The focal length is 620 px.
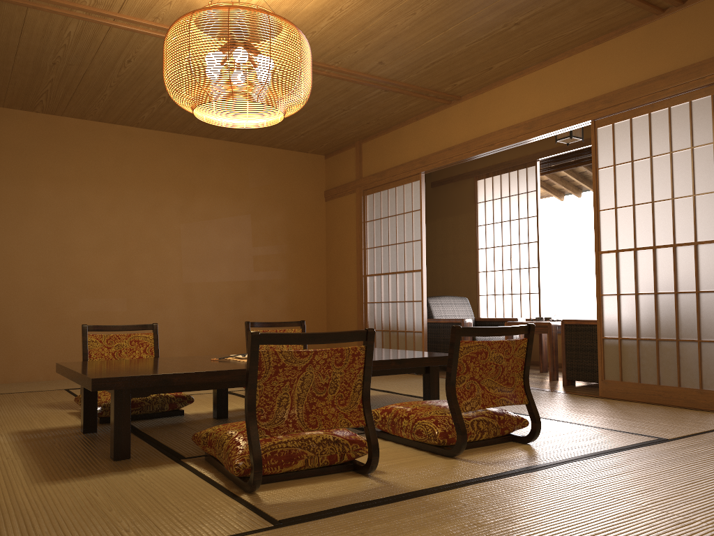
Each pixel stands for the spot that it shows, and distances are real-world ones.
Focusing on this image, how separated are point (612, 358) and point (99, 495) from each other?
17.6ft

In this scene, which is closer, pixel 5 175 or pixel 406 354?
pixel 406 354

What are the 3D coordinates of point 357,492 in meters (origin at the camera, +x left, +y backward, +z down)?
(0.00, -2.08, 0.71)

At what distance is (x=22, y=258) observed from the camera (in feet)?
18.6

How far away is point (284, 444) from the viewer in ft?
7.37

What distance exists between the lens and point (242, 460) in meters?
2.14

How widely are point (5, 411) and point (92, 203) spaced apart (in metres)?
2.63

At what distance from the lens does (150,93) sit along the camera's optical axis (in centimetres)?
532

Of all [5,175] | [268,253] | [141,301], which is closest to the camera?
[5,175]

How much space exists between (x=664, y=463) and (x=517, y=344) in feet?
2.39

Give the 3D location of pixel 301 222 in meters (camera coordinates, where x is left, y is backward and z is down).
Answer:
(0.65, -7.27, -0.68)

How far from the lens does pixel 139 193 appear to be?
6.26 meters

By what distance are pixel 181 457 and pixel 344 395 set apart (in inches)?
33.4

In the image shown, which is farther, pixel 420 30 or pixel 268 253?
pixel 268 253

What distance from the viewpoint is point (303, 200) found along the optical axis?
730 centimetres

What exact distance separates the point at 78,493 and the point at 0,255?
4.24m

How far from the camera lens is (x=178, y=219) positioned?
6.47 metres

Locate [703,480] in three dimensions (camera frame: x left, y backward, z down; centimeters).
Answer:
(-122, -218, 71)

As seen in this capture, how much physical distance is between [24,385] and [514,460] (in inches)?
179

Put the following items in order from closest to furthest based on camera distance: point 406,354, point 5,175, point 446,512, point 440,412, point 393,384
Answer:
1. point 446,512
2. point 440,412
3. point 406,354
4. point 393,384
5. point 5,175

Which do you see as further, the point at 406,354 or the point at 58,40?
the point at 58,40

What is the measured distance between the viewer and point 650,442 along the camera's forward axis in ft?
9.23

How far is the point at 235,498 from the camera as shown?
2023 millimetres
